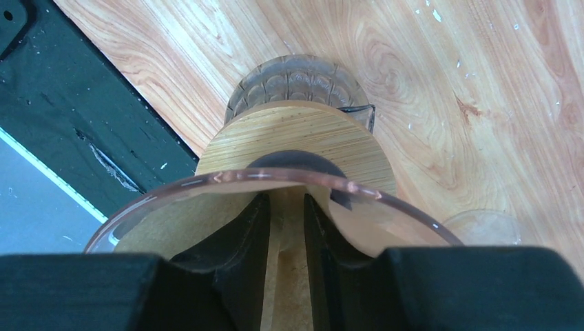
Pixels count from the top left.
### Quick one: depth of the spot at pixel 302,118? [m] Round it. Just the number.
0.13

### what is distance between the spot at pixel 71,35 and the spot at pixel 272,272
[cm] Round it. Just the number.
23

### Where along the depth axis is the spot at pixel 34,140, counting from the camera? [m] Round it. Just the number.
0.26

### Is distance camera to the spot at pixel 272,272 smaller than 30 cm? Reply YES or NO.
YES

